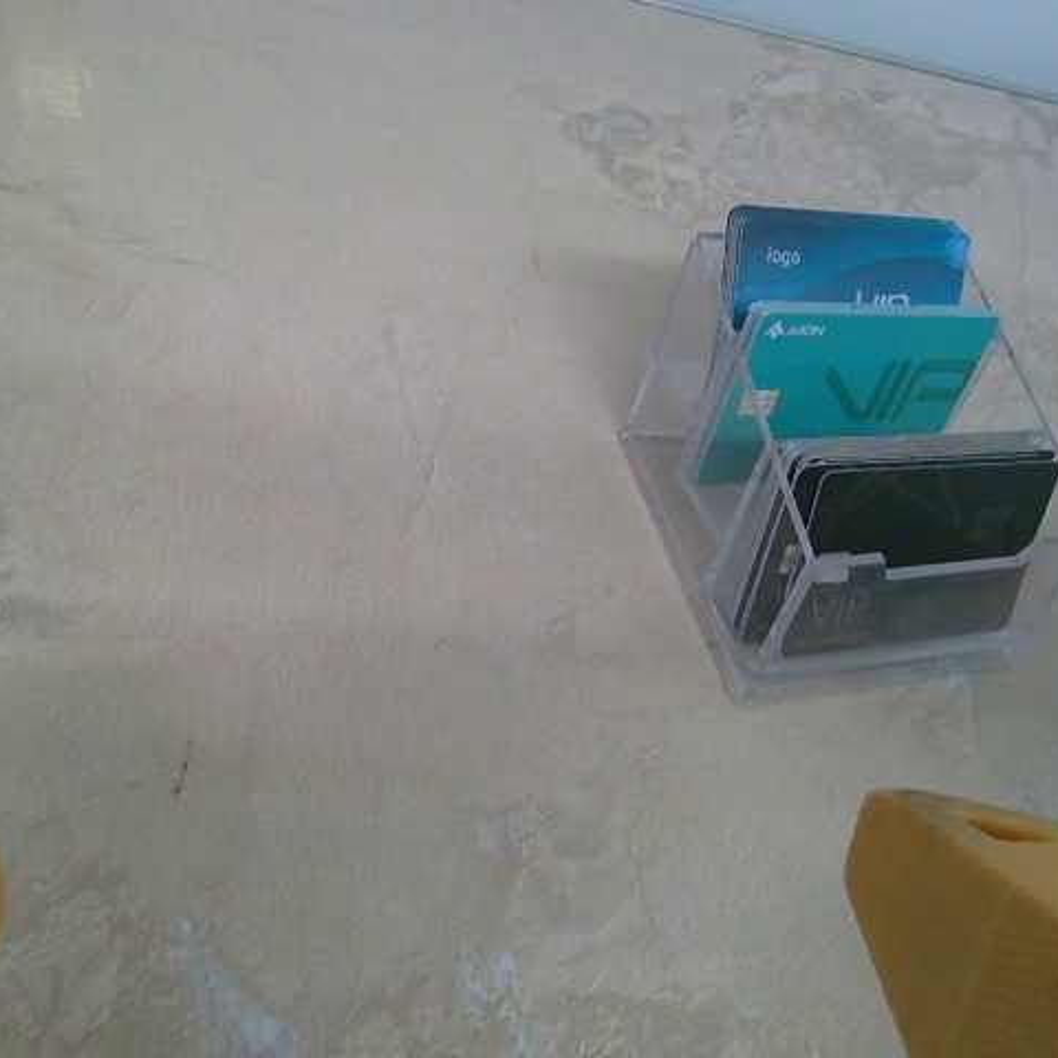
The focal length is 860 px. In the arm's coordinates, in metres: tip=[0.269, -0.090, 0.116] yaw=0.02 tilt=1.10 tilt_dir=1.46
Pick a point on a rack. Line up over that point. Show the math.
Rack: at (693, 441)
Spot straight below the gripper: (291, 980)
Offset right in the image: about 0.101 m
Offset up in the image: about 0.139 m
Image right, in the arm's axes = (cos(yaw), sin(yaw)) = (cos(0.02), sin(0.02)) = (1.000, 0.020)
Image up, in the arm's axes = (-sin(yaw), cos(yaw)) = (-0.020, 1.000)
Move = offset right * image right + offset up * image up = 0.101 * (1.000, 0.020) + 0.139 * (-0.020, 1.000) = (0.098, 0.141) m
Goal = tip + move = (0.269, -0.090) + (0.098, 0.141) = (0.367, 0.051) m
Distance to move = sqrt(0.098^2 + 0.141^2) = 0.172 m
Lined up before moving (within 0.02 m)? 0.172 >= 0.02, so no
